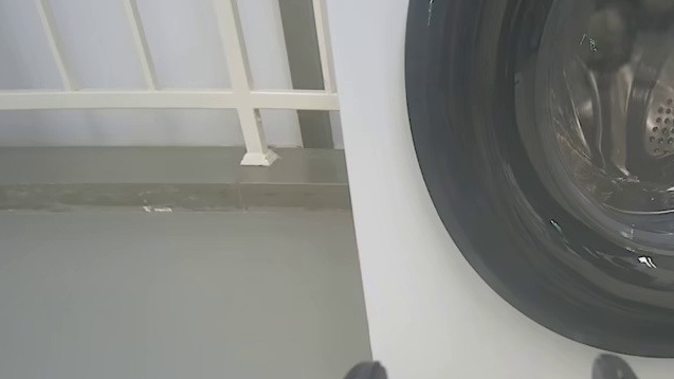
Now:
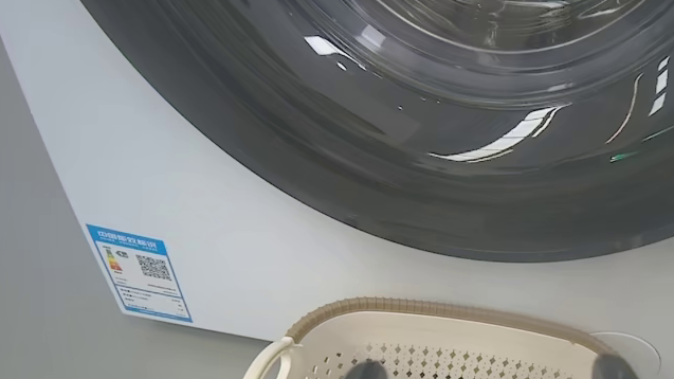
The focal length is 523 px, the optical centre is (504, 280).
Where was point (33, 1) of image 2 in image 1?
[393, 246]
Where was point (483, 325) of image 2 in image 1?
out of view
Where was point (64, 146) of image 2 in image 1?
[385, 339]
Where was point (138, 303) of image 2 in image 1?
out of view
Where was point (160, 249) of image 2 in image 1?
out of view
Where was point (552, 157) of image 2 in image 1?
out of view
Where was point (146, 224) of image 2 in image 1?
out of view
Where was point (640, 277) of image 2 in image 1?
out of view
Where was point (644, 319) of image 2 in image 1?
out of view
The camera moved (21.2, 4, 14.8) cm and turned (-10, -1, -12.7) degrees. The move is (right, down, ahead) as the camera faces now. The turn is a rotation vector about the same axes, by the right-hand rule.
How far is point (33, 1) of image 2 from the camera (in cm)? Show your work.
Same point in image 1: (393, 246)
Lens distortion: too large to triangulate
Estimated depth ~ 29.8 cm
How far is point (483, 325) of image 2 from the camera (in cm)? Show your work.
Same point in image 1: out of view, so can't triangulate
Estimated depth ~ 46.1 cm
